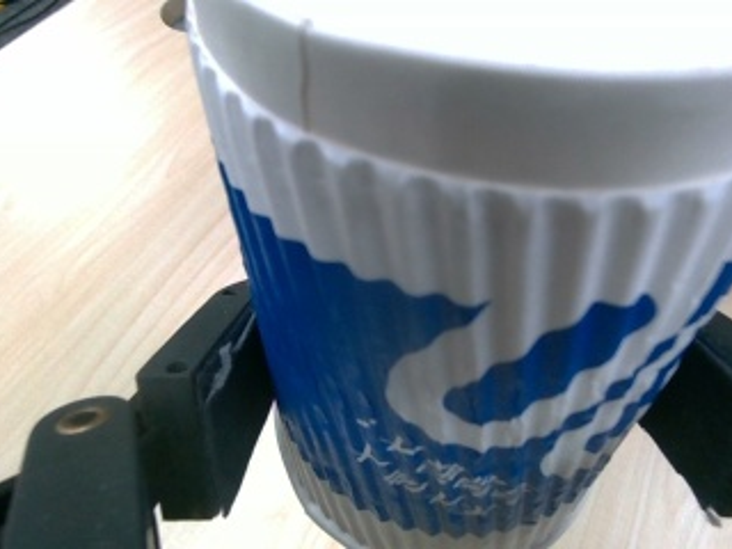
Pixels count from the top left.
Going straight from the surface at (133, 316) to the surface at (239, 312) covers 0.233 meters.
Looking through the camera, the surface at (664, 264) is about 0.046 meters away.
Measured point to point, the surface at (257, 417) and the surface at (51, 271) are 0.274 meters apart.
